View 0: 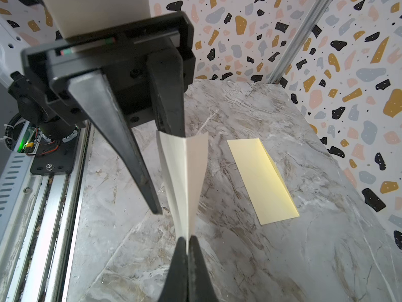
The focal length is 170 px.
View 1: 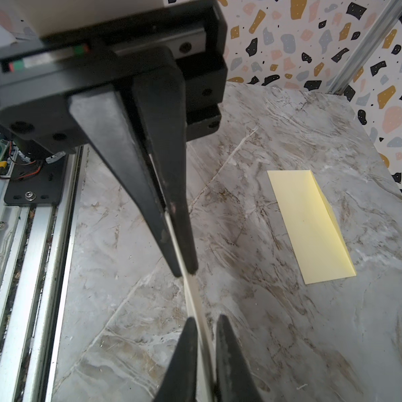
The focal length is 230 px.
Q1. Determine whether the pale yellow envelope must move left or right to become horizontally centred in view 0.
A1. left

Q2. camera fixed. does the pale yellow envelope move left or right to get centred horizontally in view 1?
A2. left

